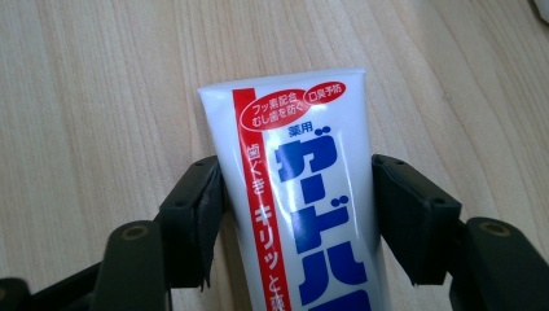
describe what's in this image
A black two-jaw gripper is positioned around a white toothpaste tube with red and blue Japanese text.
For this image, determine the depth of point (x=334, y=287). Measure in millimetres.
87 millimetres
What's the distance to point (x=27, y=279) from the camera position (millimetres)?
100 millimetres
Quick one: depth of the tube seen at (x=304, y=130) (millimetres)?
91 millimetres
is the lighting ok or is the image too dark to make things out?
A bit dim, but clear enough
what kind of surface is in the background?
It's a light wood-grain surface.
